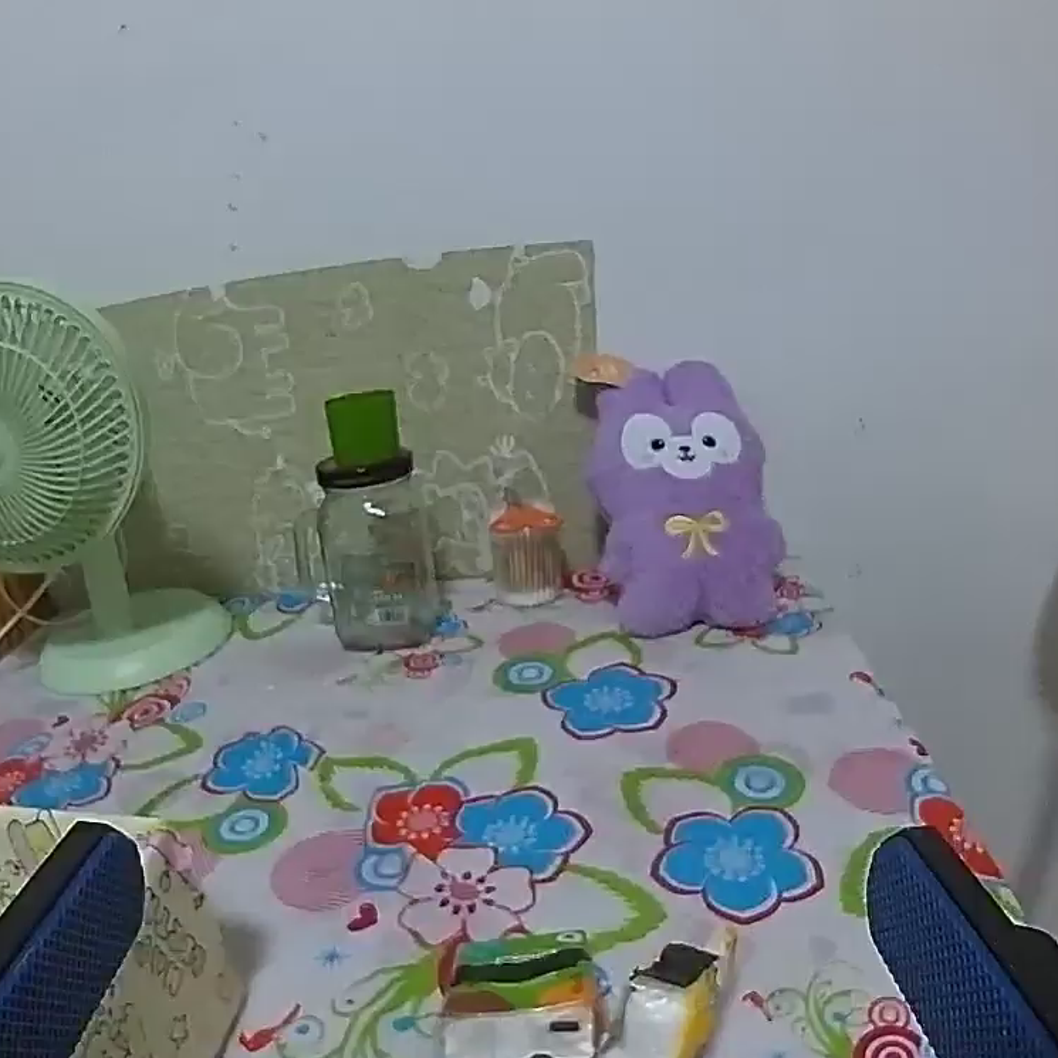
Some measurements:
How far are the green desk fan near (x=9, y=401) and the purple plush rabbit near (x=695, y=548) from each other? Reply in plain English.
I get 484 mm.
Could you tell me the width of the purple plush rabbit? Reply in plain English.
Maybe 121 mm.
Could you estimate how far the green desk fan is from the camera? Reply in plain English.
Depth: 505 mm.
